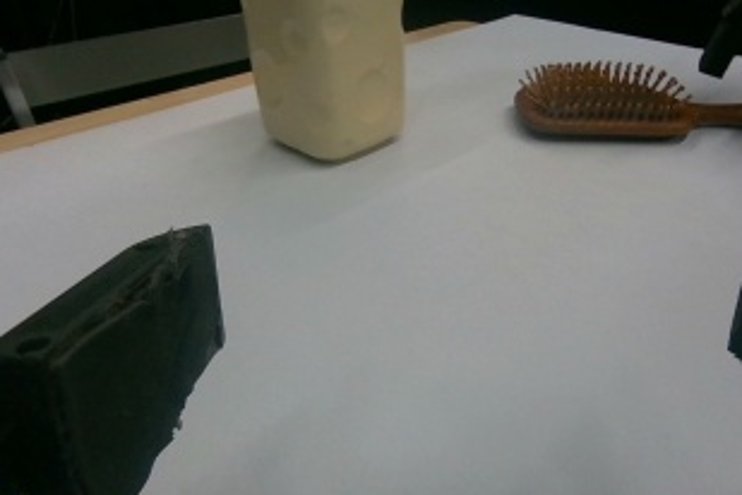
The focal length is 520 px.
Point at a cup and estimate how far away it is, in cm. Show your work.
Location: (327, 61)
Endpoints: (254, 65), (405, 59)
Size in the image = sqrt((405 - 254)^2 + (65 - 59)^2) = 151 px
Physical size: about 9.7 cm
Distance from the camera = focal length * physical size / size in the image = 520 * 9.7 / 151 = 33.4 cm
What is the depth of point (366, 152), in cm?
36.4
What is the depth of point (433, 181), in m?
0.329
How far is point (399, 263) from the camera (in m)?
0.259
